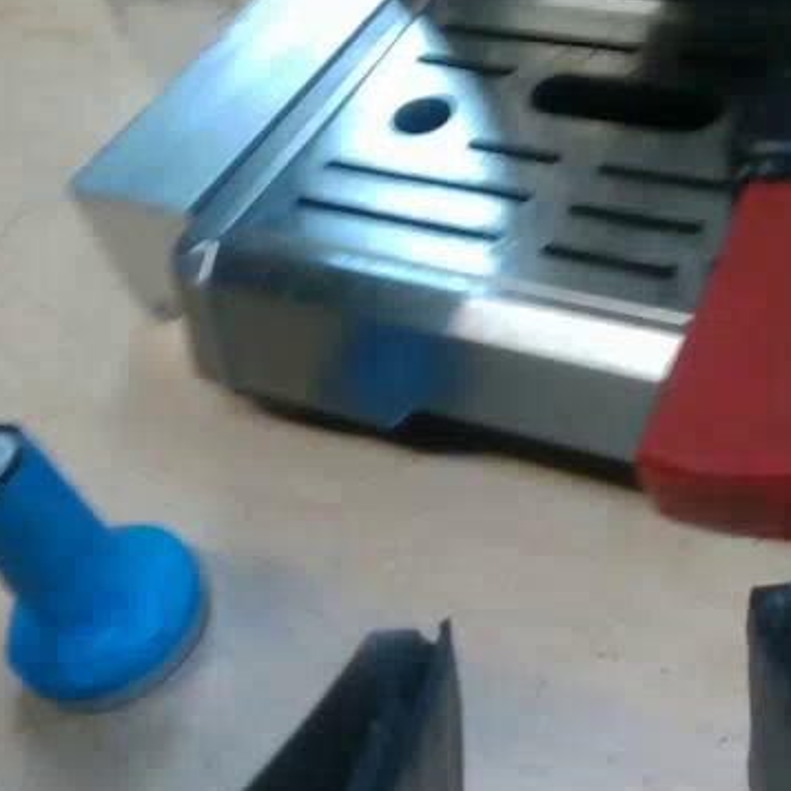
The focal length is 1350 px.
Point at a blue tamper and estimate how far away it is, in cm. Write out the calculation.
Location: (67, 579)
Edge pixels: (16, 426), (141, 691)
Apparent span = √((141 - 16)² + (691 - 426)²) = 293 px
True span ≈ 7.3 cm
Distance from the camera = focal length · true span / apparent span = 1350 · 7.3 / 293 = 33.6 cm
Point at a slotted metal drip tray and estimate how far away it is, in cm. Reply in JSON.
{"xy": [510, 224], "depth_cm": 34.0}
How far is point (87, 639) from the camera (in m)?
0.331
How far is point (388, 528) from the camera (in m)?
0.358
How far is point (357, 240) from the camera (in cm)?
35.0
